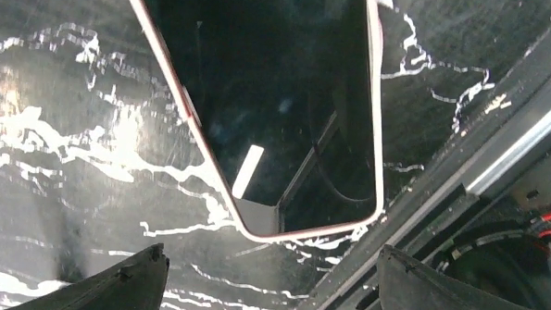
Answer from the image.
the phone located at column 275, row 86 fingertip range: 6.6 cm
